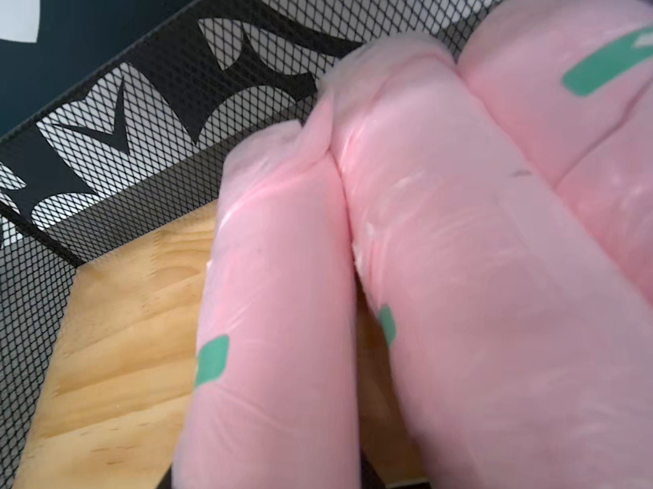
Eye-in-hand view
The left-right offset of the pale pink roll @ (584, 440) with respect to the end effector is 5 cm to the right.
